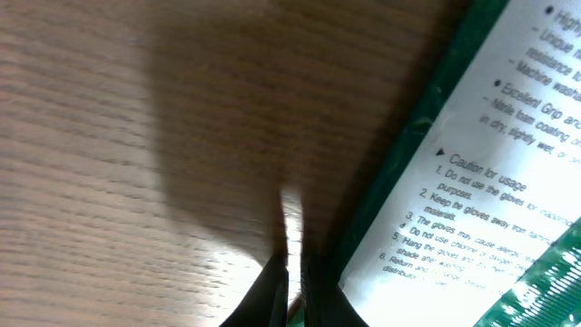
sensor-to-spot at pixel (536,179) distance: 6.8 cm
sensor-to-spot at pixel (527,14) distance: 6.1 cm
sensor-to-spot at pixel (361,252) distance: 8.0 cm
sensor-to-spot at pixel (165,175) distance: 8.1 cm
